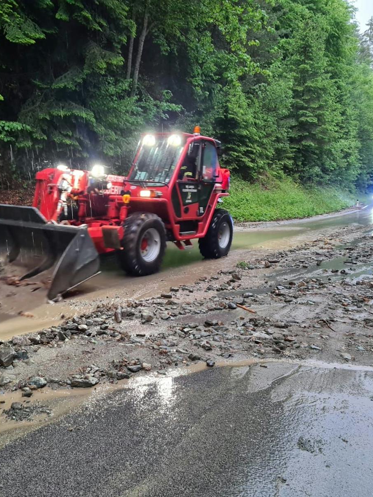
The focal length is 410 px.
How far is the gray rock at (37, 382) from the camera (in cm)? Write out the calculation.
Opposite edges: (27, 382), (47, 382)
Real span: about 16.1 cm
Apparent span = 47 - 27 = 20 px
Depth = focal length * real span / apparent span = 410 * 16.1 / 20 = 330.1 cm
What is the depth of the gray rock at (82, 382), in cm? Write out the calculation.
Opposite edges: (70, 383), (98, 381)
Real span: about 23.8 cm
Apparent span = sqrt((98 - 70)^2 + (383 - 381)^2) = 28 px
Depth = focal length * real span / apparent span = 410 * 23.8 / 28 = 348.5 cm
